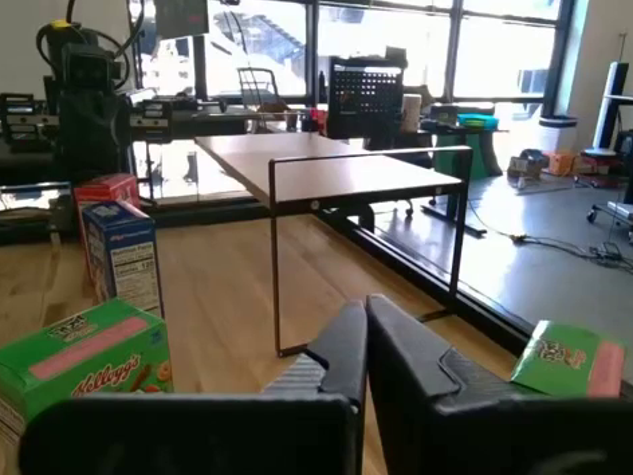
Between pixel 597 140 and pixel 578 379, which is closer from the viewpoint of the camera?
pixel 578 379

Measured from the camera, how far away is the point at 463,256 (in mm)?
2822

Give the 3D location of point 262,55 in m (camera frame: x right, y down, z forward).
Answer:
(-0.456, -1.530, 3.661)

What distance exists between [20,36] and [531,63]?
15.199 ft

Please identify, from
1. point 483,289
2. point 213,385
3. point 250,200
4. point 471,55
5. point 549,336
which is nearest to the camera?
point 549,336

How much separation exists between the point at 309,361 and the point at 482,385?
26 millimetres

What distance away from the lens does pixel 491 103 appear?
15.225ft

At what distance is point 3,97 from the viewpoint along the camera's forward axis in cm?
48.3

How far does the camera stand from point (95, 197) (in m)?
0.488

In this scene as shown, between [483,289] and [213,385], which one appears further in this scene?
[483,289]

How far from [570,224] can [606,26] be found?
102.22 inches

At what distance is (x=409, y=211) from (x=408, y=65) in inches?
61.13

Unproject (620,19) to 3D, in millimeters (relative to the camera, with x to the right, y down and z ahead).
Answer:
(3175, -2279, 4425)

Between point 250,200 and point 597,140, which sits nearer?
point 250,200

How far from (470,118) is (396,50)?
98.7cm

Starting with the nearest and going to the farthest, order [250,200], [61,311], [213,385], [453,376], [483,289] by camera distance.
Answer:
[453,376]
[213,385]
[61,311]
[250,200]
[483,289]

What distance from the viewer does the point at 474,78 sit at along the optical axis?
447.9 cm

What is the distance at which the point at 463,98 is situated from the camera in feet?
14.786

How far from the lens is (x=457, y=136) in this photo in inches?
126.81

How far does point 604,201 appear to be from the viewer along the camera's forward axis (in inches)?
153.25

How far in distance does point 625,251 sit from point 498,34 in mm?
2682

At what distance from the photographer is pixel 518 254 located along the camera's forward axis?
111.85 inches

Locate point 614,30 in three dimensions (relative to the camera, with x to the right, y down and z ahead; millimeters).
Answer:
(3140, -2181, 4457)
